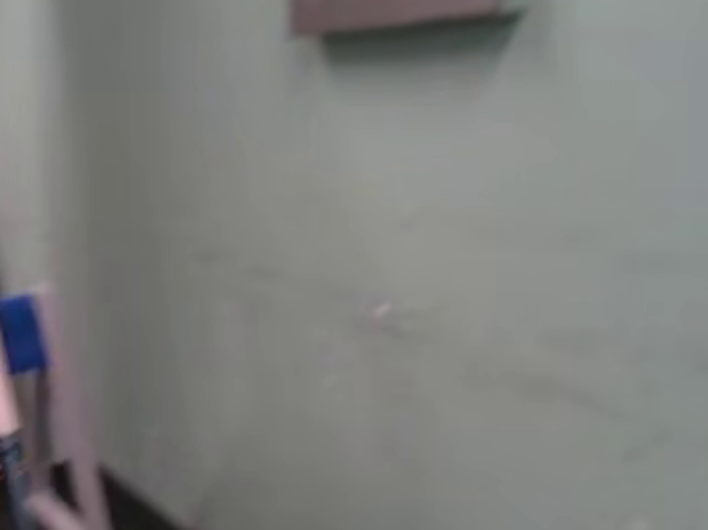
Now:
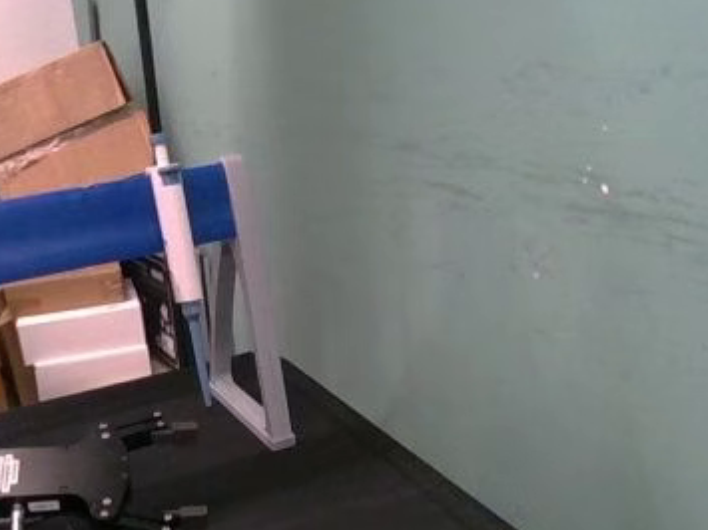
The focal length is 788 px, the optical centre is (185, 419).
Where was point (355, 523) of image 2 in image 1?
out of view
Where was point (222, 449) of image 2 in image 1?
out of view
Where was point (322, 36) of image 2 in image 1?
[124, 150]
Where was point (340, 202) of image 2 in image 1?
[148, 303]
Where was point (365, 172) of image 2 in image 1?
[171, 277]
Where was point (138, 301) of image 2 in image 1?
out of view
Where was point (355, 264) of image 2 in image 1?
[166, 362]
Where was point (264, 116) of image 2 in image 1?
[71, 217]
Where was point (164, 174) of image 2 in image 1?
out of view
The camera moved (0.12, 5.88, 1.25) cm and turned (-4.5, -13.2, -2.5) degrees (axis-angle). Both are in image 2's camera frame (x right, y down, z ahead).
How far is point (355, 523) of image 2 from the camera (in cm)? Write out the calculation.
In image 1: out of view, so can't triangulate
Estimated depth ≈ 66.2 cm
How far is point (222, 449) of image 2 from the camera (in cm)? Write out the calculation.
In image 1: out of view, so can't triangulate
Estimated depth ≈ 79.3 cm
